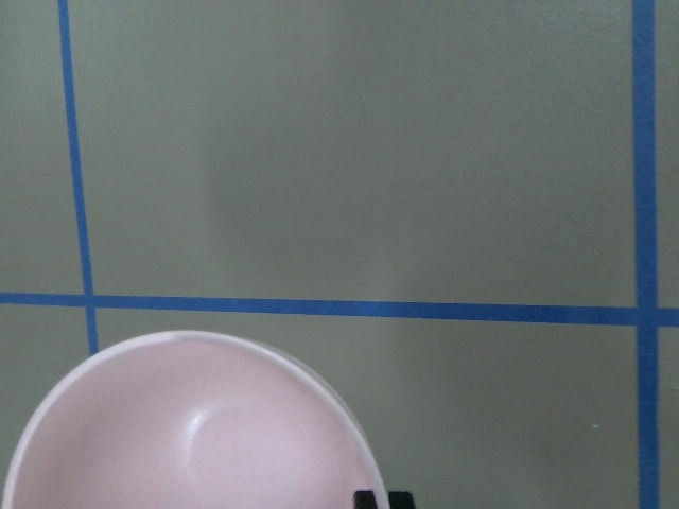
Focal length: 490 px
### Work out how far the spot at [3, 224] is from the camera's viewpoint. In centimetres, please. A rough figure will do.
around 43 centimetres

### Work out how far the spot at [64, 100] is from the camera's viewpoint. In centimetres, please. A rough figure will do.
around 39 centimetres

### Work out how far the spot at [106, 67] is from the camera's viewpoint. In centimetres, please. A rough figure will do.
around 37 centimetres

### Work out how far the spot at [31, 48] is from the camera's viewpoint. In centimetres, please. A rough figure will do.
around 40 centimetres

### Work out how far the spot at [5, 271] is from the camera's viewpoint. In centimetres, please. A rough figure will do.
around 43 centimetres

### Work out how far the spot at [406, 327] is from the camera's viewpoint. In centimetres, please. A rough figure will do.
around 31 centimetres

